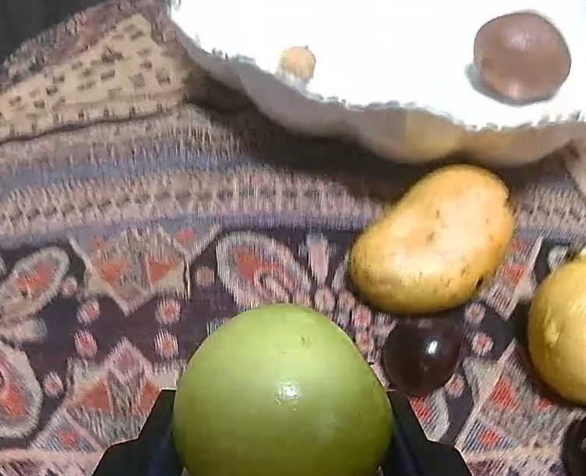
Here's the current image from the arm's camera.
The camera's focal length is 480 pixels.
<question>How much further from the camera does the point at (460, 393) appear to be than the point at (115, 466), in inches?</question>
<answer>3.5</answer>
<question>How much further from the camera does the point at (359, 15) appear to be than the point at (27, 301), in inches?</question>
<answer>5.4</answer>
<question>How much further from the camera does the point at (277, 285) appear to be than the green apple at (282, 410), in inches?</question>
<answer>4.2</answer>
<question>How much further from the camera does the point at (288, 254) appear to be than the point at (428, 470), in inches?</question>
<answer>4.9</answer>
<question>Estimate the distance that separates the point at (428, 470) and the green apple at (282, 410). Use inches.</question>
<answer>1.2</answer>
